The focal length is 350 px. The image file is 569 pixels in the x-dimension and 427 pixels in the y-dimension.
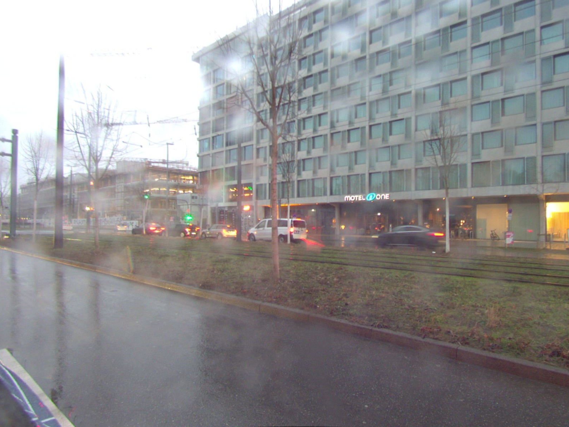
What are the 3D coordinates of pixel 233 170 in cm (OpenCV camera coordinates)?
(-901, -751, 6371)

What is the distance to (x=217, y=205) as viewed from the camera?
66381mm

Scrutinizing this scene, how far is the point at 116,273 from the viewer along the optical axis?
945 cm

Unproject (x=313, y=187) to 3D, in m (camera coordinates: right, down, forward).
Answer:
(3.97, -3.41, 48.18)

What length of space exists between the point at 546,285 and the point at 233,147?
59538mm

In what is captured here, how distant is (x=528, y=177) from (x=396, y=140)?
44.6ft

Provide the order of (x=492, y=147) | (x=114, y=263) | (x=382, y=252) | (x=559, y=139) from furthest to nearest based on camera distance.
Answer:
(x=492, y=147) → (x=559, y=139) → (x=382, y=252) → (x=114, y=263)

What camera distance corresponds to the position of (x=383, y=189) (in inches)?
1605

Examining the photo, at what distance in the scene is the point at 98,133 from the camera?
48.5 ft

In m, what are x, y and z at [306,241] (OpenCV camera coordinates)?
(1.65, 1.96, 25.87)

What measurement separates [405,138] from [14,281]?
37.3 metres

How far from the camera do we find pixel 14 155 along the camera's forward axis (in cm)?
2494

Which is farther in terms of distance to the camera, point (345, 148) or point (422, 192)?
point (345, 148)

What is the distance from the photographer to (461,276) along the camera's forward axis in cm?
831

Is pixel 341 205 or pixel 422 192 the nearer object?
pixel 422 192

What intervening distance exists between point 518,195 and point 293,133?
31134 millimetres

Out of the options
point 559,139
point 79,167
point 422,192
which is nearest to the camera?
point 79,167

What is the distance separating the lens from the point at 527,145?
30.8 meters

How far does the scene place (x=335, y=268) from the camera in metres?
9.57

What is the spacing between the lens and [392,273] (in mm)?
8706

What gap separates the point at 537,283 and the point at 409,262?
4.74 meters

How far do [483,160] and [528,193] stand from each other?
15.9ft

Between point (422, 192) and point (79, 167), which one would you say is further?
point (422, 192)
